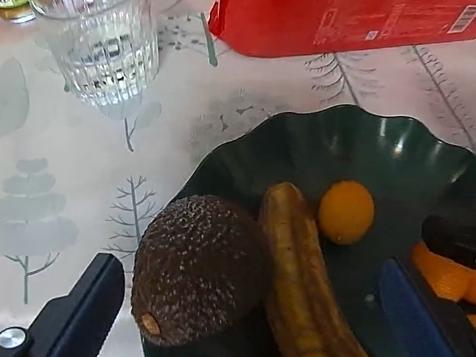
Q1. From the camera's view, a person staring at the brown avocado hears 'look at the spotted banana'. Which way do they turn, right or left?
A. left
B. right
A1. B

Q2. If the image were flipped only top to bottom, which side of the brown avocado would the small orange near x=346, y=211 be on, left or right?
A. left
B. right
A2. B

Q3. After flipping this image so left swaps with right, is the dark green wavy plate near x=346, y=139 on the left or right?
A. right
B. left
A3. B

